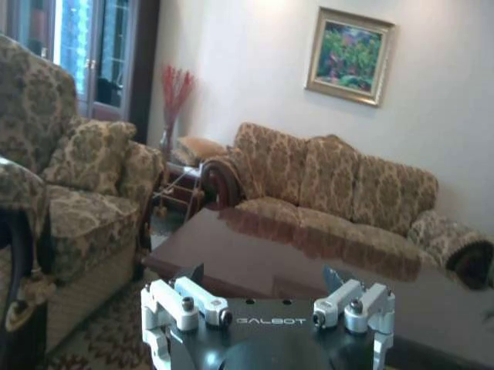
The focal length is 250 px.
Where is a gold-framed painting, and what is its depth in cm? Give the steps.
Pixel: (352, 42)
Endpoints: (312, 49), (387, 64)
Size in the image = √((387 - 312)² + (64 - 49)²) = 76 px
True size ≈ 77.6 cm
Depth = focal length × true size / size in the image = 250 × 77.6 / 76 = 255.3 cm
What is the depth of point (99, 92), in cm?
270.0
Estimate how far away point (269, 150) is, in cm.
254.1
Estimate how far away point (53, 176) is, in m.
1.40
